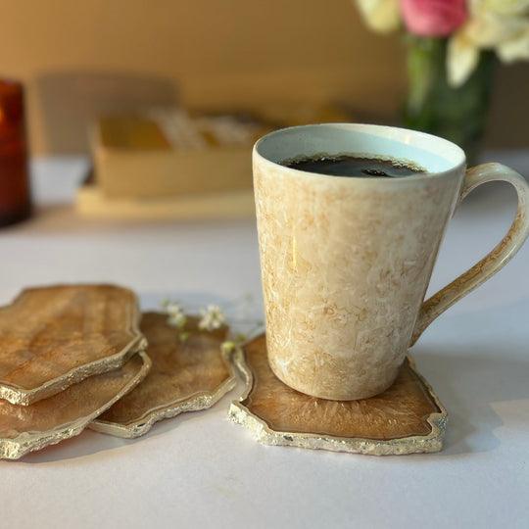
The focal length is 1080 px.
The range from the camera to the agate coaster located at column 338, row 419 is 18.6 inches.
The distance between the lens and the small white flower sprig located at column 207, row 323 is 21.6 inches.
In this image, the depth of the black coffee in mug is roughly 19.3 inches.
